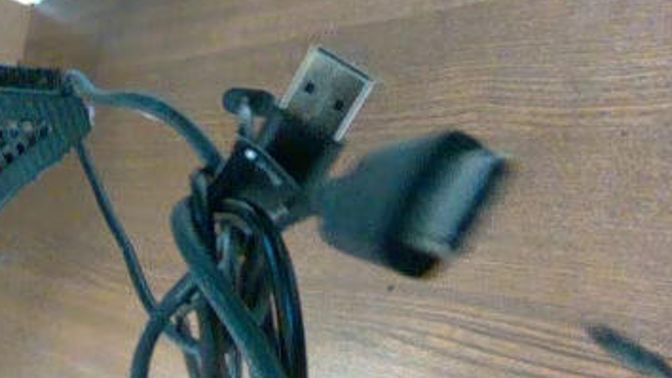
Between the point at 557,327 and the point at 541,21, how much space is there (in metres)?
0.216

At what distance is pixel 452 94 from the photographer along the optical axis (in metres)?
0.485

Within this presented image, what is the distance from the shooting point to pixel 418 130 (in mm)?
498

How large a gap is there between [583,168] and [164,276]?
0.434 metres

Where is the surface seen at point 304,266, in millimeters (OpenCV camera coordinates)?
(-28, 68, 537)

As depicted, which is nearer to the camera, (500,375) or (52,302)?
(500,375)

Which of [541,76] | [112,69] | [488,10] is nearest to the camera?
[541,76]

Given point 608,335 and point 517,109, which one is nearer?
point 608,335

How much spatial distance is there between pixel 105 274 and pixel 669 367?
23.17 inches

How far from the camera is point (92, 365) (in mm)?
698

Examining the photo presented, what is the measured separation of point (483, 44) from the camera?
47.9 centimetres

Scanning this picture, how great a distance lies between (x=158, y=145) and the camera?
707 mm

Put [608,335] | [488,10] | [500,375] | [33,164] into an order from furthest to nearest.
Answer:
[488,10] → [500,375] → [608,335] → [33,164]

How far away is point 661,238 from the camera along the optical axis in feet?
1.239

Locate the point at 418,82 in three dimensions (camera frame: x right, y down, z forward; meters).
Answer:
(0.066, -0.086, 0.508)

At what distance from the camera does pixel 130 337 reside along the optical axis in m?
0.667

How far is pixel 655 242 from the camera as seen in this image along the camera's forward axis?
0.379m

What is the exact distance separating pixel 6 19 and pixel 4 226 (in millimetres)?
340

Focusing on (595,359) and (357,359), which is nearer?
(595,359)

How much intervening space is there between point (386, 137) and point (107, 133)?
0.429m

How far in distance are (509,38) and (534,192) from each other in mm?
119

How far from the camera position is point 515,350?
1.362 feet

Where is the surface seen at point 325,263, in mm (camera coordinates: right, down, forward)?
(-10, 63, 525)
